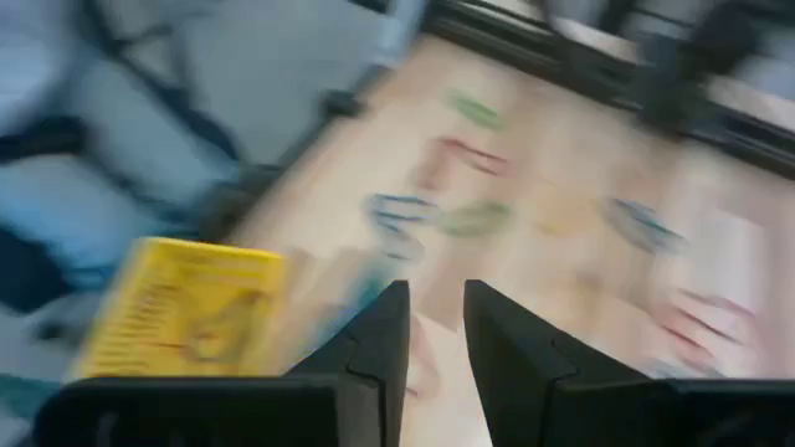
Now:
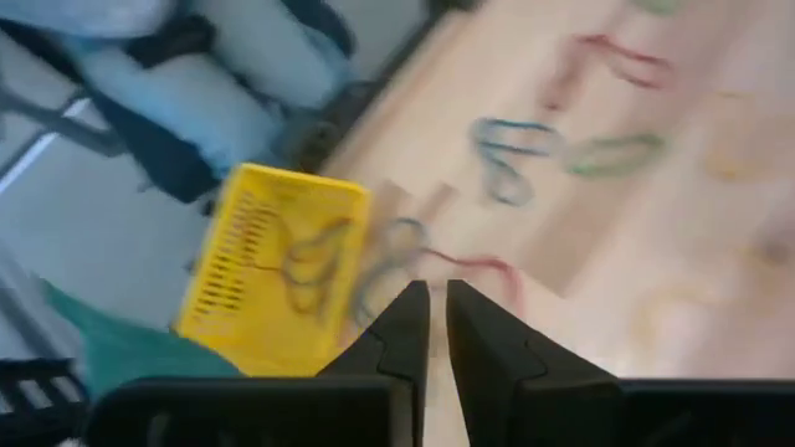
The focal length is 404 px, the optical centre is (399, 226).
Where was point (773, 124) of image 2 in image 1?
[573, 196]
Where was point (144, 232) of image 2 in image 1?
out of view
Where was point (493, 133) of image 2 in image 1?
[385, 206]
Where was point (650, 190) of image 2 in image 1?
[507, 245]
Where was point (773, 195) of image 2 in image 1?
[584, 243]
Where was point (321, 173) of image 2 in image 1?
[231, 245]
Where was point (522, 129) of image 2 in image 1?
[406, 203]
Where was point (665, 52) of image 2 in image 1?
[498, 150]
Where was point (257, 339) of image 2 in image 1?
hidden
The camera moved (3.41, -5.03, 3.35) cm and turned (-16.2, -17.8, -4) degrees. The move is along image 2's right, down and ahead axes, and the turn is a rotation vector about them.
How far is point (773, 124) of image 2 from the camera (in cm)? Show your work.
Match in image 1: (573, 196)
Lens distortion: small
With the camera's turn undone = (573, 196) rotated by (16.2, 17.8, 4) degrees = (780, 75)
Parallax in y = 75 − 124 = -49 px
Pixels from centre = 75 − 226 = -151 px
Depth = (focal length × move down − pixels from centre × move ahead) / parallax = (404 × (-5.03) − (-151) × 3.35) / (-49) = (-2032.12 − (-505.85)) / (-49) = -1526.27 / (-49) = 31.1 cm
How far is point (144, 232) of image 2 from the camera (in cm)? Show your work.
Match in image 1: out of view, so can't triangulate
Estimated depth ≈ 131.0 cm
